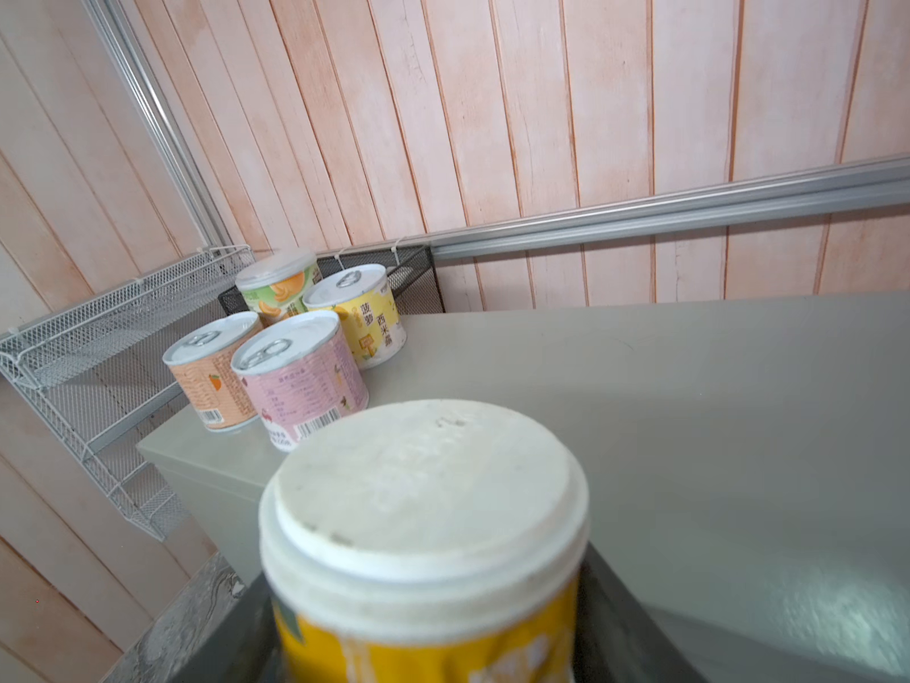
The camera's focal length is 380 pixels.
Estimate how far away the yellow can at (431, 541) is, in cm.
6.1
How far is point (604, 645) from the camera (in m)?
0.069
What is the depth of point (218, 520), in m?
0.328
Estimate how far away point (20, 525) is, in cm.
51.5
